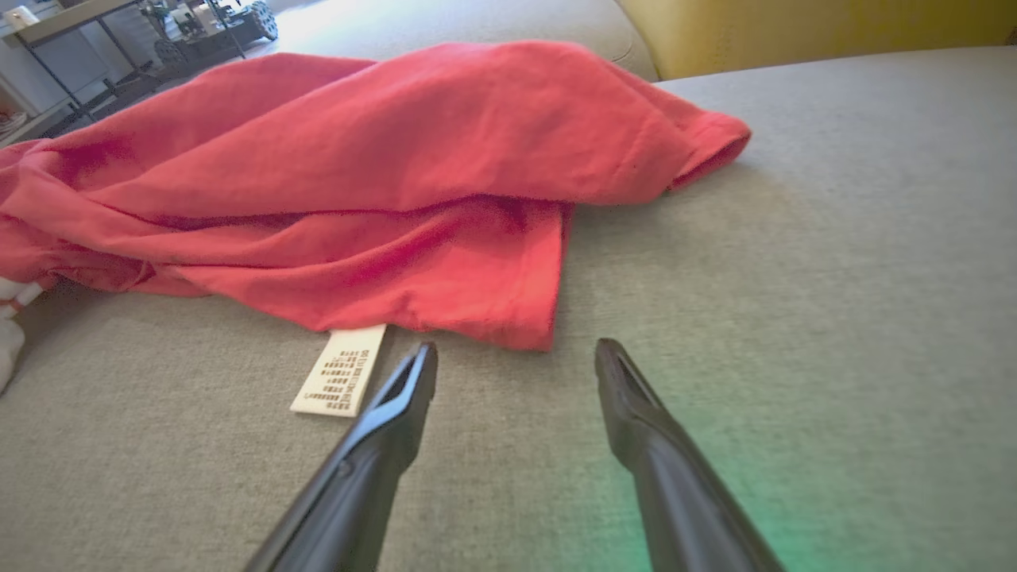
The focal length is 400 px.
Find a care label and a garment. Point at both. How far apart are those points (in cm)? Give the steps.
Care label: at (340, 372), depth: about 15.5 cm
Garment: at (398, 175), depth: about 17.4 cm
Offset across the image: about 8.5 cm
Depth offset = 17.4 - 15.5 = 1.9 cm
Distance = sqrt(offset across the image^2 + depth offset^2) = sqrt(8.5^2 + 1.9^2) = 8.7 cm
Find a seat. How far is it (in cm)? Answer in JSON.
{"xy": [834, 279], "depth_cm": 15.6}
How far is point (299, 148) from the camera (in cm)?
17.0
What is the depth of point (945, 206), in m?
0.17
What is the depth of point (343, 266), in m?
0.17
